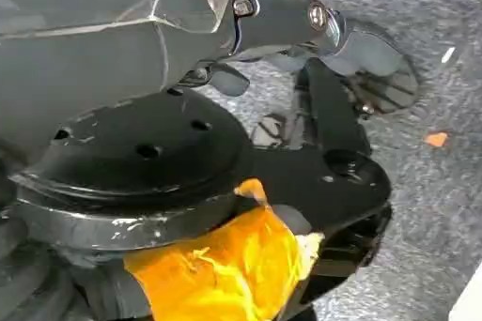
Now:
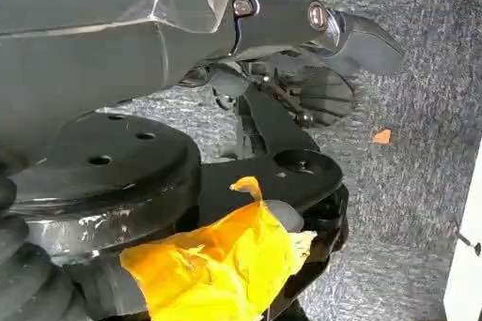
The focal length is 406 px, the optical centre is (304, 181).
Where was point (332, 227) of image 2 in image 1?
[366, 243]
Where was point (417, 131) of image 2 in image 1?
[475, 143]
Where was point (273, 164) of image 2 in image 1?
[321, 163]
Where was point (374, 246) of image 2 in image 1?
[396, 243]
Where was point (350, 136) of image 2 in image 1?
[404, 130]
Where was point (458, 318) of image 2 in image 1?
out of view
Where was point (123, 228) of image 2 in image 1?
[157, 234]
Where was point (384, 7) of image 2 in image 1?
[480, 3]
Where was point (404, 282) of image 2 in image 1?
[416, 285]
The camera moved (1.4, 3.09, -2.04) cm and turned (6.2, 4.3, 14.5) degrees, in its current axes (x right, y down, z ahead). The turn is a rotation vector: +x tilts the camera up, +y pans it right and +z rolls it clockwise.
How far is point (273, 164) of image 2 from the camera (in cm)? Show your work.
Match in image 1: (321, 163)
Lens distortion: small
Corrected for the turn = (321, 163) rotated by (-6.2, -4.3, -14.5) degrees = (291, 207)
Parallax in y = 207 − 164 = 43 px
Pixels from centre = 207 − 181 = 26 px
Depth = (focal length × move down − pixels from centre × move ahead) ÷ parallax = (406 × 3.09 − 26 × (-2.04)) ÷ 43 = (1254.54 − (-53.04)) ÷ 43 = 1307.58 ÷ 43 = 30.4 cm
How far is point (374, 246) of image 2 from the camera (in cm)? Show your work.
Match in image 1: (396, 243)
Lens distortion: small
Corrected for the turn = (396, 243) rotated by (-6.2, -4.3, -14.5) degrees = (384, 266)
Parallax in y = 266 − 246 = 20 px
Pixels from centre = 266 − 181 = 85 px
Depth = (focal length × move down − pixels from centre × move ahead) ÷ parallax = (406 × 3.09 − 85 × (-2.04)) ÷ 20 = (1254.54 − (-173.4)) ÷ 20 = 1427.94 ÷ 20 = 71.4 cm
